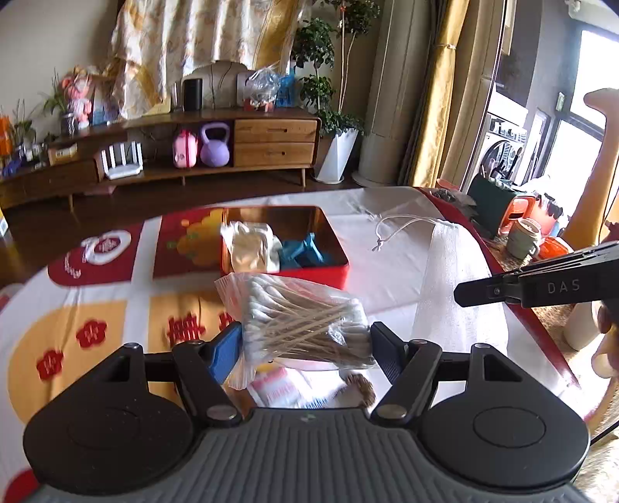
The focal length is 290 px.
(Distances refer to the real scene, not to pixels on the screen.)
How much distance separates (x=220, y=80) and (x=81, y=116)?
3.121 feet

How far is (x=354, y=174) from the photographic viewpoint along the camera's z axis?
2.082 meters

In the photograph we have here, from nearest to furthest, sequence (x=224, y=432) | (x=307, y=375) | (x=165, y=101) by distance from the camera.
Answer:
(x=224, y=432) → (x=307, y=375) → (x=165, y=101)

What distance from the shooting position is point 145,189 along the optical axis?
1.635 meters

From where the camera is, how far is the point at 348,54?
154.0 cm

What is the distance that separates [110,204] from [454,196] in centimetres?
178.5

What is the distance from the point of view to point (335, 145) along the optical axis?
176.3 cm

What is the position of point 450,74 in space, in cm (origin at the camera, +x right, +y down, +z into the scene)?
(86.2, -108.9, 138.1)

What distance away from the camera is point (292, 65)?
154.0 cm

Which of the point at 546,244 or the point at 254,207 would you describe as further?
the point at 546,244

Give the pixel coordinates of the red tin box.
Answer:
(286, 270)

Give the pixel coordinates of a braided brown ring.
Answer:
(362,388)

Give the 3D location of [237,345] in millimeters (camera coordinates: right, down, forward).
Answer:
(-33, 44, 126)

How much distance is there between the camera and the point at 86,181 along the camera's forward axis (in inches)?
51.42

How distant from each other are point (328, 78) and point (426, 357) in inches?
76.46

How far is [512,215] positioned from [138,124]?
1762mm

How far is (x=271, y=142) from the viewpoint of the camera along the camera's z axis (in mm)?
1619

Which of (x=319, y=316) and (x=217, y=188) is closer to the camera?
(x=319, y=316)

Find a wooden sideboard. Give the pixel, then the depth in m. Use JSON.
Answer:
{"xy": [274, 131], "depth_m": 1.587}

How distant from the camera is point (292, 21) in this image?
1360 millimetres
